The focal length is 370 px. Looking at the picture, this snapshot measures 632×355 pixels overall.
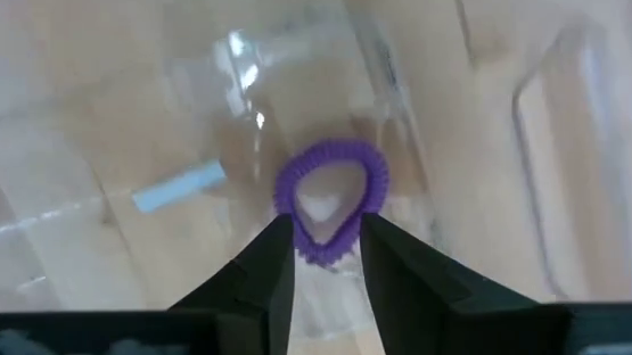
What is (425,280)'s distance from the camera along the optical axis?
0.226ft

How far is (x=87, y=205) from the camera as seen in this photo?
0.173 metres

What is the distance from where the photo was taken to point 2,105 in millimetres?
162

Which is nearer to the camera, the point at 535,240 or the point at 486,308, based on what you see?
the point at 486,308

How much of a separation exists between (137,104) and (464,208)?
0.156 meters

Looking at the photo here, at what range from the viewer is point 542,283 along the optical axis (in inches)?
7.19

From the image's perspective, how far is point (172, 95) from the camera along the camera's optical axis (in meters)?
0.161

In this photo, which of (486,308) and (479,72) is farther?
(479,72)

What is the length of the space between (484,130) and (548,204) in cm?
4.7

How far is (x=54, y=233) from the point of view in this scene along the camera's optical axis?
0.578 feet

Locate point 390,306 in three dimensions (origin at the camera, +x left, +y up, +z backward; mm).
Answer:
(-16, -29, -85)

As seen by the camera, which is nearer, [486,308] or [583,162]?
[486,308]

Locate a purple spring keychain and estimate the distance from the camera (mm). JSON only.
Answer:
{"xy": [333, 200], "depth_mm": 172}

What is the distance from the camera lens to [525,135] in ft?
0.545

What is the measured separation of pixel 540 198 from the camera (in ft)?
0.567

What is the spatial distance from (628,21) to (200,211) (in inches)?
7.87

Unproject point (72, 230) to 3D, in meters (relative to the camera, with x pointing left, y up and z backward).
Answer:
(0.119, -0.026, -0.176)

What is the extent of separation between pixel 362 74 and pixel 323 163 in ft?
0.138
